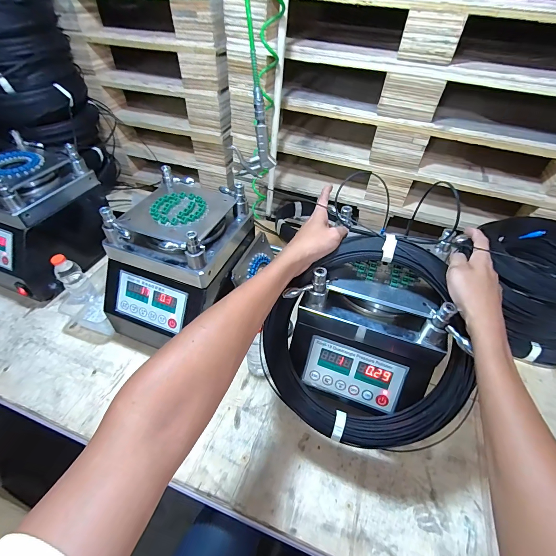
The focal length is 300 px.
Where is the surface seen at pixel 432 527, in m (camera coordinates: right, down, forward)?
(0.241, 0.390, 0.476)

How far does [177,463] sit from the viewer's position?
0.239 meters

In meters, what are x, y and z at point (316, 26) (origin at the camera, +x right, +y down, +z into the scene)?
(0.135, -0.878, 1.064)

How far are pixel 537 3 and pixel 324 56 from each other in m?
0.423

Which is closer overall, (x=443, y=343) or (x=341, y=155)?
(x=443, y=343)

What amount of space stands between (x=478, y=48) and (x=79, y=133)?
1.271 metres

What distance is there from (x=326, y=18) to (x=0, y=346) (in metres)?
1.361

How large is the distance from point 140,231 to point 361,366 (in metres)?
0.451

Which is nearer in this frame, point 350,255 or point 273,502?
point 350,255

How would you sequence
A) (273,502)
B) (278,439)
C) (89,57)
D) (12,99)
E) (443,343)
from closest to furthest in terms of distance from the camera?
(443,343) < (273,502) < (278,439) < (12,99) < (89,57)

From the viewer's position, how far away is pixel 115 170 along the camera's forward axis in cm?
114.3

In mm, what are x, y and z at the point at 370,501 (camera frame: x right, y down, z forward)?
(151, 366, 498)

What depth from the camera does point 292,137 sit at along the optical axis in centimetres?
95.5

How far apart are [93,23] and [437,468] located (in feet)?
4.975

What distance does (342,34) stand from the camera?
3.514 feet

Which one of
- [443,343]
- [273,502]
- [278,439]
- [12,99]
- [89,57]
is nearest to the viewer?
[443,343]

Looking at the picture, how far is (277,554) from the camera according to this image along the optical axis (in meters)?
1.012

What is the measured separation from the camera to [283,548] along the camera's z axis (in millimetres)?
1021

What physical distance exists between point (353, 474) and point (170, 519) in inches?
30.03

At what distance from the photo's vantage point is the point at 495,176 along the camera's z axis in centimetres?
82.9

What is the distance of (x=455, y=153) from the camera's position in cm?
96.4

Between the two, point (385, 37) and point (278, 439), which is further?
point (385, 37)

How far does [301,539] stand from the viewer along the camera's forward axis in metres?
0.464
